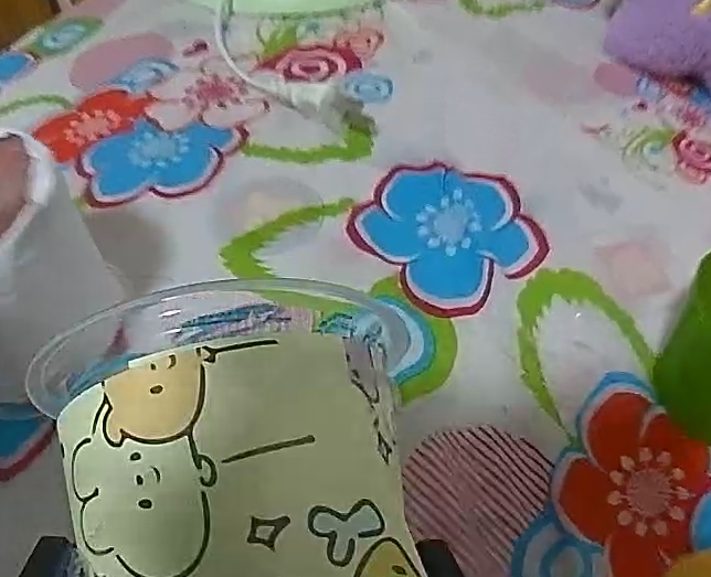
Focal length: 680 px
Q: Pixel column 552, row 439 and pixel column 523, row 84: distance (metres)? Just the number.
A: 0.21
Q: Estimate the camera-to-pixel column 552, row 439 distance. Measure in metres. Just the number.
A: 0.21
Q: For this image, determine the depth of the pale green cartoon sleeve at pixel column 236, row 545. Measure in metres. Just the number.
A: 0.09
